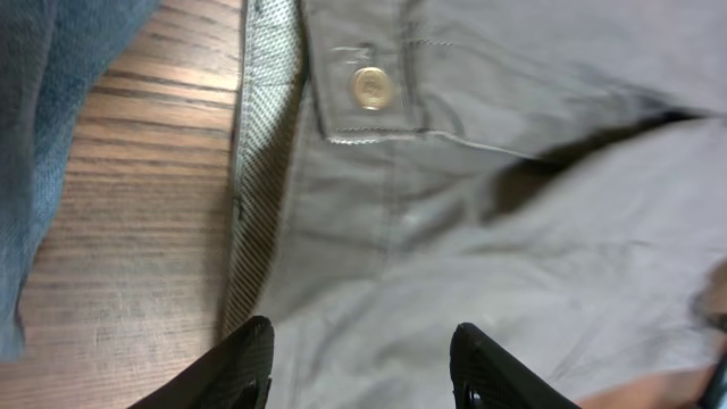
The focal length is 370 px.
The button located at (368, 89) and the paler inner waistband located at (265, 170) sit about 5.3 centimetres from each other.
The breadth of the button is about 1.7 centimetres.
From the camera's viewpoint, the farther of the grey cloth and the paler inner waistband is the grey cloth.
